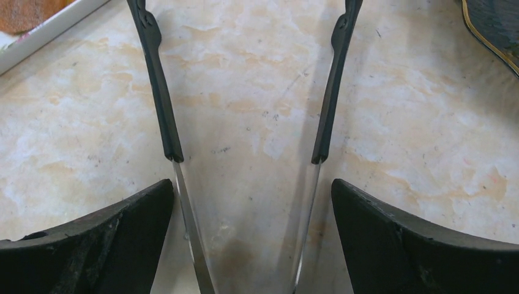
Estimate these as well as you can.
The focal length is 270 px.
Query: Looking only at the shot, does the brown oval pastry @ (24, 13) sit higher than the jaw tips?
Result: Yes.
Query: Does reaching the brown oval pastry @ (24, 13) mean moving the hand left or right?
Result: I'm going with left.
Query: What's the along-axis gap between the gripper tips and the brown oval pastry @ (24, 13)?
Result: 0.097 metres ahead.
